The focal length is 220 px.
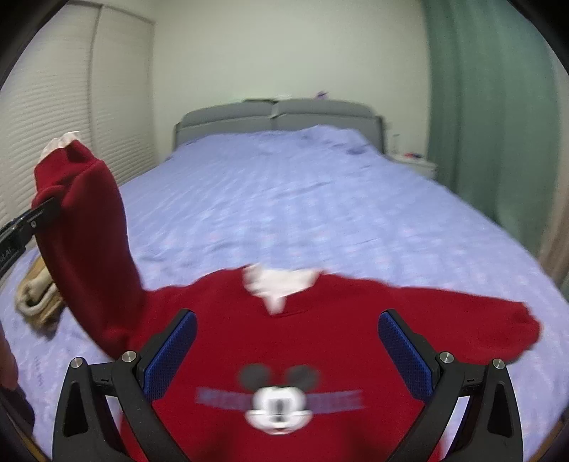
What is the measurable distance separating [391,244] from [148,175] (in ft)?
3.96

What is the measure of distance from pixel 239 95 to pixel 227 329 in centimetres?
211.0

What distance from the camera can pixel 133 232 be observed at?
44.6 centimetres

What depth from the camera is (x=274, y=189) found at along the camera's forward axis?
0.62 m

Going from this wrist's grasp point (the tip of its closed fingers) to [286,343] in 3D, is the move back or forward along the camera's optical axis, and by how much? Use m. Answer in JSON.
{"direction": "forward", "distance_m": 0.109}

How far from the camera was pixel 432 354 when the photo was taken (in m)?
0.06

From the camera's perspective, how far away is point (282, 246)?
38.5cm

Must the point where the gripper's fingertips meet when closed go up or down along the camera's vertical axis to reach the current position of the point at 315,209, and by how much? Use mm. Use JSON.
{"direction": "up", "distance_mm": 117}

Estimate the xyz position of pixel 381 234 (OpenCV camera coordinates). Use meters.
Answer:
(0.190, -0.020, 0.413)

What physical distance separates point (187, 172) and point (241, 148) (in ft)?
1.60

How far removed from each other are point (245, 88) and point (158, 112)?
3.166ft

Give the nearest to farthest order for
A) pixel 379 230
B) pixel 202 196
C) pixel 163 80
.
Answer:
pixel 379 230 < pixel 202 196 < pixel 163 80

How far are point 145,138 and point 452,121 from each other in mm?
2854

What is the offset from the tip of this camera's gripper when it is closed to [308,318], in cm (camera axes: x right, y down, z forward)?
(2.5, 5.7, 13.6)

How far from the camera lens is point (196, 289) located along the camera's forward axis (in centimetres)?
28.8

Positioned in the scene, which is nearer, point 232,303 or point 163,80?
point 232,303

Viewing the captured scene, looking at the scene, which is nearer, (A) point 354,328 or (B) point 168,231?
(A) point 354,328

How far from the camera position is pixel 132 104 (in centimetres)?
133.3

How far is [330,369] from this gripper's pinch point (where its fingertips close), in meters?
0.14

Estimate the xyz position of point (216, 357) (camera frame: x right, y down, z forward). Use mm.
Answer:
(-80, 129, 216)

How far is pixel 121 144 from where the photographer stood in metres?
1.35

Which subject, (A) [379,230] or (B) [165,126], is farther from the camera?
(B) [165,126]

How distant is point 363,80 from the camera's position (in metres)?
1.54

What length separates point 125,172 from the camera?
148.7cm

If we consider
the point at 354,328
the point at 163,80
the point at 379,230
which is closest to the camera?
the point at 354,328

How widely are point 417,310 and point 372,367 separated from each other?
106 mm

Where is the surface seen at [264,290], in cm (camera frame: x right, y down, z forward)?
(-3.2, 6.4, 30.1)
